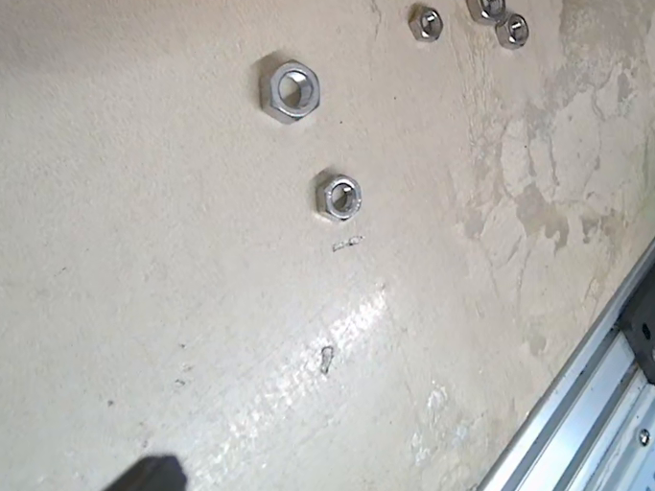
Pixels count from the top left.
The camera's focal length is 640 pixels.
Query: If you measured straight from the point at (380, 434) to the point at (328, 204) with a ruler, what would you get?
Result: approximately 10.6 cm
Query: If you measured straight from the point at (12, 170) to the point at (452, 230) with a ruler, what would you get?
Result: approximately 19.3 cm
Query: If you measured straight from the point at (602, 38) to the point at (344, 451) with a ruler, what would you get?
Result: approximately 29.2 cm
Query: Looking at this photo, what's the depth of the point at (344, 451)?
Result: approximately 32.1 cm
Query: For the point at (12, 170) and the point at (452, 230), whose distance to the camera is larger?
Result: the point at (452, 230)
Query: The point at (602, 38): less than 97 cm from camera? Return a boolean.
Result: true
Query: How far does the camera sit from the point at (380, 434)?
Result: approximately 32.9 cm
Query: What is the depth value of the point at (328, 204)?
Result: approximately 30.7 cm
